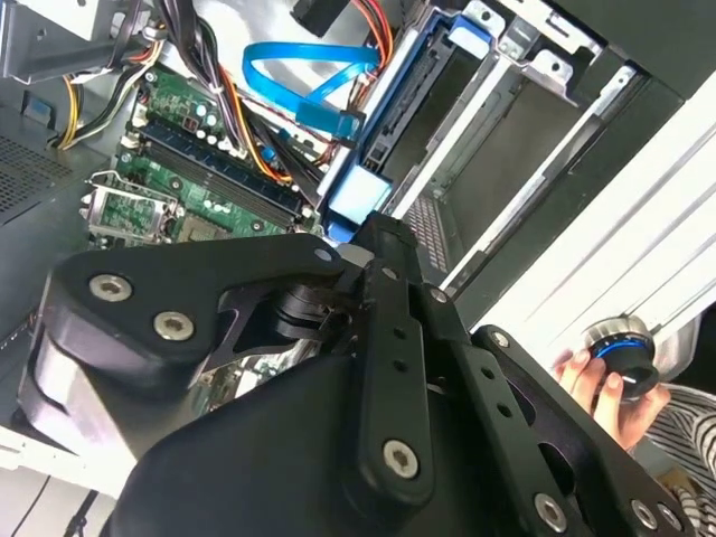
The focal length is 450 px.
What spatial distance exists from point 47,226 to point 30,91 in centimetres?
11.6

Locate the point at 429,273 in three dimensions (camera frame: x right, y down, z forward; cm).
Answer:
(4.1, 0.4, 25.2)

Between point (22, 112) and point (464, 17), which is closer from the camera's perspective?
point (464, 17)

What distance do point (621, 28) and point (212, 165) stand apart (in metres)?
0.268

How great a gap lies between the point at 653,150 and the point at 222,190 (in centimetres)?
34.8

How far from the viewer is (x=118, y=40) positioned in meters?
0.254

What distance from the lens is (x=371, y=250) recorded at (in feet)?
0.458

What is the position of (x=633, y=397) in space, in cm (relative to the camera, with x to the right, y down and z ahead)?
(27.0, 12.7, 42.6)

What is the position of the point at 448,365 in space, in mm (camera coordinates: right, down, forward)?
(21, 22, 101)

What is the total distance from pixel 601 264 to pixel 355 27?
0.983ft

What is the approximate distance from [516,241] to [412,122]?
0.239ft

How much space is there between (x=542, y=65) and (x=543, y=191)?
0.052 m

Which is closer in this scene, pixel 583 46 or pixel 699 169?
pixel 583 46

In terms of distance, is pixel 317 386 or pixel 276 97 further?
pixel 276 97

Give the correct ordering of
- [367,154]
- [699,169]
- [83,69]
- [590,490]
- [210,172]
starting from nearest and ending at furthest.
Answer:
[590,490]
[367,154]
[83,69]
[210,172]
[699,169]

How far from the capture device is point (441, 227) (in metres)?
0.320

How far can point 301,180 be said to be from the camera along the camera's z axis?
294 millimetres

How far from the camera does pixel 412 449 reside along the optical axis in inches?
2.58

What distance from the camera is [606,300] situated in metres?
0.430

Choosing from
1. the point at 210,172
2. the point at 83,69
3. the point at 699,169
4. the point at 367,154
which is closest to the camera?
the point at 367,154

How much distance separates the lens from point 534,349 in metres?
0.468

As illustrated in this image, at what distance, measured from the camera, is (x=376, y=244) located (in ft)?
0.462

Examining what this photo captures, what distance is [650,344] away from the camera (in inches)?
16.81
